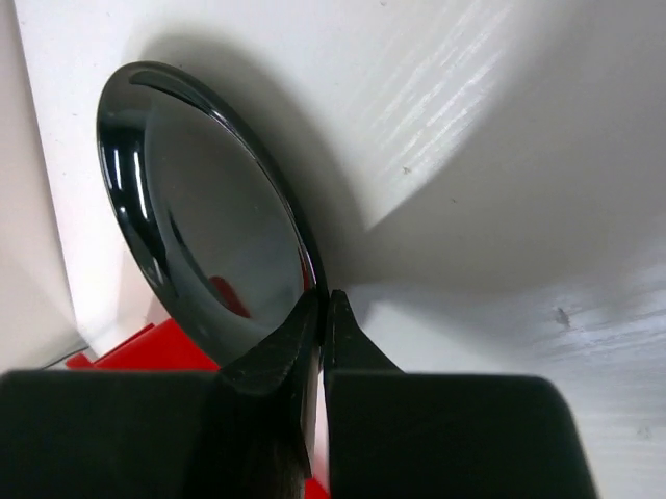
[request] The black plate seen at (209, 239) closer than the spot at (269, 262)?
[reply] nope
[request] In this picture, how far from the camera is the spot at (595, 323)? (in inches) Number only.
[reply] 3.7
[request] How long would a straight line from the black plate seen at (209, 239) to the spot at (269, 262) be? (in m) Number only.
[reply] 0.043
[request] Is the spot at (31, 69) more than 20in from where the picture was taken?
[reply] nope
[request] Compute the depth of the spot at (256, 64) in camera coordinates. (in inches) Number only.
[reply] 4.7
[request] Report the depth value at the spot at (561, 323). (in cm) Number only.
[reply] 10.1
